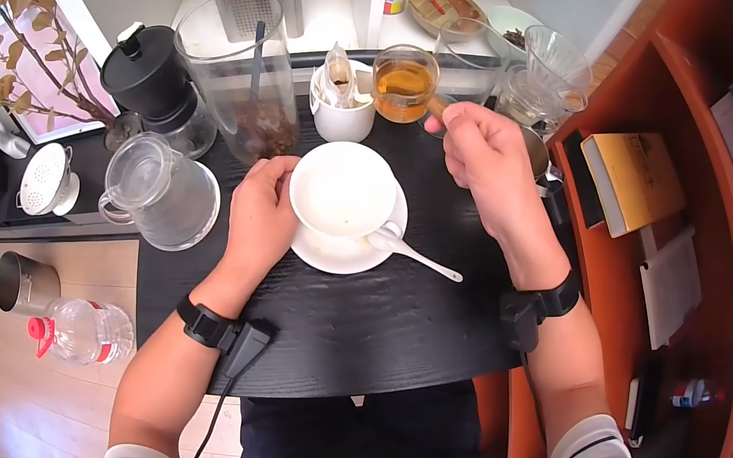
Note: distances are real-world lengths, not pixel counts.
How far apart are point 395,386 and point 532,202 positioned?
0.239m

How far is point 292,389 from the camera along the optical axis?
12.86 inches

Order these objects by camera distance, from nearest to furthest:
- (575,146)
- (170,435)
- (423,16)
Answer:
(170,435) < (423,16) < (575,146)

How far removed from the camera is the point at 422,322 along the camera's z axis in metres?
0.364

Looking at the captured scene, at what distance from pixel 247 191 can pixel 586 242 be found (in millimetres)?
549

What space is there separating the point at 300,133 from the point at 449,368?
35.1 cm

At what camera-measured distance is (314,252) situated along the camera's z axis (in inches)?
14.35

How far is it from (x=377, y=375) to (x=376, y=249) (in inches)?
5.67

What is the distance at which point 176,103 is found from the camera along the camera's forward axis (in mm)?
303

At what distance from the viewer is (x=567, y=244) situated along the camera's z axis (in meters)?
0.594

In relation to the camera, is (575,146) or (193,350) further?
(575,146)

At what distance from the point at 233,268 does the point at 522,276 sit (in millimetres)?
274

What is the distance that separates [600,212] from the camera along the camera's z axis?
47.7 cm

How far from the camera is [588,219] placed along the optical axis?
0.508m

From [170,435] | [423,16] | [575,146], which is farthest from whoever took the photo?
[575,146]

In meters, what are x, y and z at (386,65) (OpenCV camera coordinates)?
(0.021, -0.155, 0.285)

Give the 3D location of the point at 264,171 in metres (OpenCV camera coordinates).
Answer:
(-0.105, -0.059, 0.323)

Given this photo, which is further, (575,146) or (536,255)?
(575,146)

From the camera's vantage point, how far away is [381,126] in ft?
1.408

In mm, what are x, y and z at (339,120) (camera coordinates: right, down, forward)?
(-31, -129, 375)

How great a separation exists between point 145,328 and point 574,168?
738 millimetres

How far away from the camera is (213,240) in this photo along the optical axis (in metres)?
0.361
